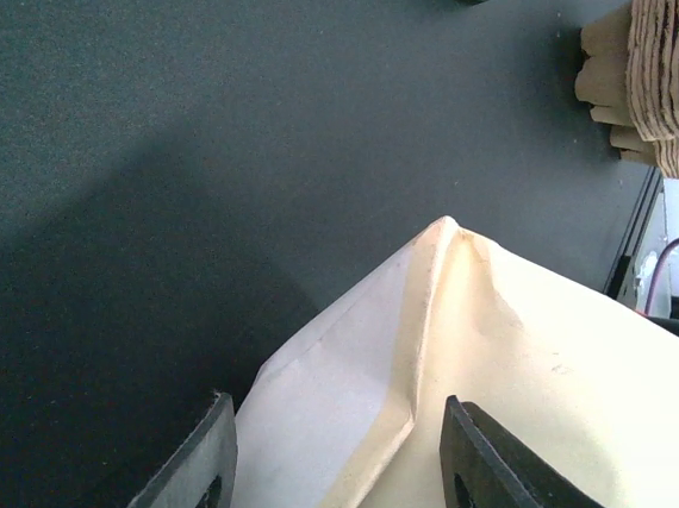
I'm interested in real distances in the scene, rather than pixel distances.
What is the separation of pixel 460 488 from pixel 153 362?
90mm

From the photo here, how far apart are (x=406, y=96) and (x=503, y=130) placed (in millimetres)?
99

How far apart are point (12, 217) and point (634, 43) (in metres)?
0.373

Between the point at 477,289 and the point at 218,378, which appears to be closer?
the point at 477,289

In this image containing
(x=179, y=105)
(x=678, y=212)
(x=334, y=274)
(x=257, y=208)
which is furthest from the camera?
(x=678, y=212)

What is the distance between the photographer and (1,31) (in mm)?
102

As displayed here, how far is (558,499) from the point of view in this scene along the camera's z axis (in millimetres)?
56

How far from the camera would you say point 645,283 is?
1.880 ft

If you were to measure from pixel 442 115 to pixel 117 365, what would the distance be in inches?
7.14

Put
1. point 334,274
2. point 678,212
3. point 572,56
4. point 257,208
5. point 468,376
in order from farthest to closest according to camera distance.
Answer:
point 678,212, point 572,56, point 334,274, point 257,208, point 468,376

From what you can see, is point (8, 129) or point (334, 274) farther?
point (334, 274)

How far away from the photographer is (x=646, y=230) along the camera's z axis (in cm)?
57.3

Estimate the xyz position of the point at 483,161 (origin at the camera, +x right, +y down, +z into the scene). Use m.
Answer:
(0.081, -0.052, 0.264)

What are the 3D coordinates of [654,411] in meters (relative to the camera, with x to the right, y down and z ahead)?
(0.067, 0.033, 0.097)

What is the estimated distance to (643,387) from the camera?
0.100 metres

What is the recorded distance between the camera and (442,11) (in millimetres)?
225

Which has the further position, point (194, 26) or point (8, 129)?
point (194, 26)

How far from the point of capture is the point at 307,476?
0.290 ft

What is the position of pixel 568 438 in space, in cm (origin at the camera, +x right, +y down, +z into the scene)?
(4.7, 3.7, 9.3)

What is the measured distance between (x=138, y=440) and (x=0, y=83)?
0.096 metres

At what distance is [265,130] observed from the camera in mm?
154

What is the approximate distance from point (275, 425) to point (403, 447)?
0.028 m

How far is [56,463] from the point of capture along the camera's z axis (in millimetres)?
114
